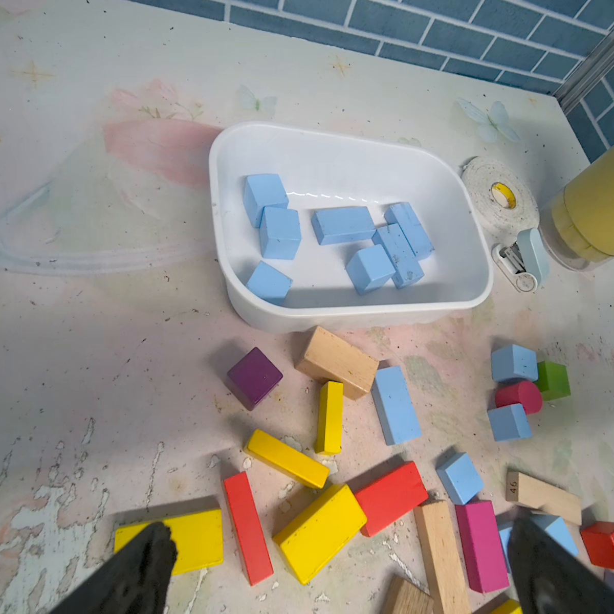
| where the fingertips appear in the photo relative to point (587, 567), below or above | above |
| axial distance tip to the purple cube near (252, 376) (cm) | 14.4 |
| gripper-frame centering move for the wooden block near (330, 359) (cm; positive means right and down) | -0.6, 5.6 |
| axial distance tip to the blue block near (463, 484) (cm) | 14.2 |
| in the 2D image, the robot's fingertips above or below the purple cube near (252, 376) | below |
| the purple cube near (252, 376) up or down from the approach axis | down |
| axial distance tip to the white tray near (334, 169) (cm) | 31.0 |
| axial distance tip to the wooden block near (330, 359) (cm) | 17.1 |
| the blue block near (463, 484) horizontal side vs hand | right |
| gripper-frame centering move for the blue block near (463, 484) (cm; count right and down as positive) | 10.6, 15.4 |
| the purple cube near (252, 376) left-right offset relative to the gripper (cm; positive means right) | -6.2 |
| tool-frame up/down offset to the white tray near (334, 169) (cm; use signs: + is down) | -6.5 |
